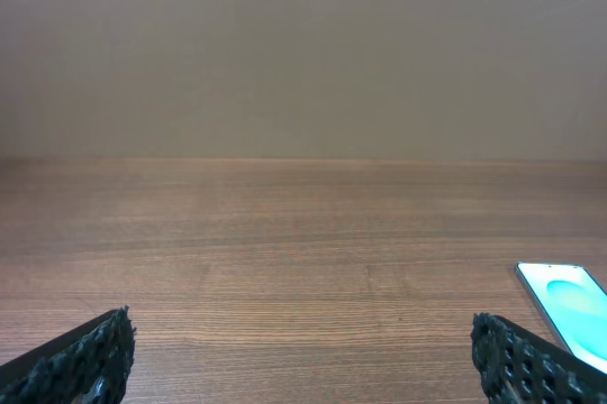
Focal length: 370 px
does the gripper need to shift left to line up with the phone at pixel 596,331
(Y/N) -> N.
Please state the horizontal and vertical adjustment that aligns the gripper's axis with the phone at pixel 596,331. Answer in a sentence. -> To center the phone at pixel 596,331 on the tool axis, the gripper moves 0.244 m right and 0.162 m down.
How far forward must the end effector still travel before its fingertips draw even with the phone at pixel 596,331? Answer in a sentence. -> Only counting the approach direction, the phone at pixel 596,331 is forward of the fingertip plane by 0.159 m.
